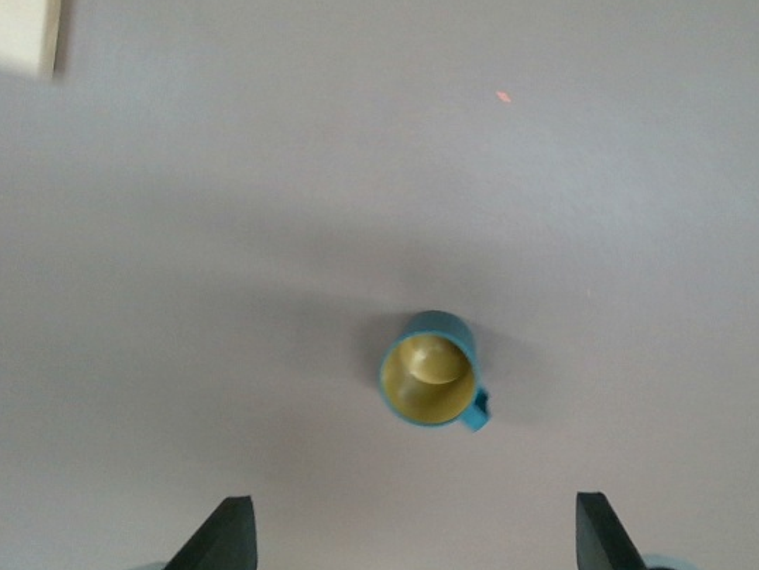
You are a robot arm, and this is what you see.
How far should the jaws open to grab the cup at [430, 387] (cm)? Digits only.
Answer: 9.0
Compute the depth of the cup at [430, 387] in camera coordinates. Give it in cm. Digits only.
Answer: 52.7
